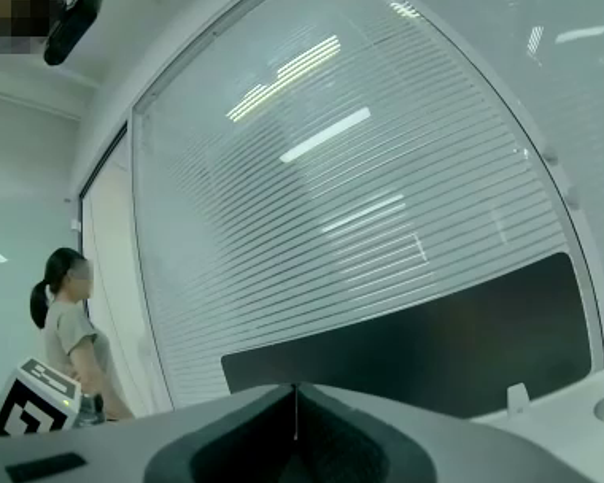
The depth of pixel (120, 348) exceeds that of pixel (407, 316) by 86.3 cm.
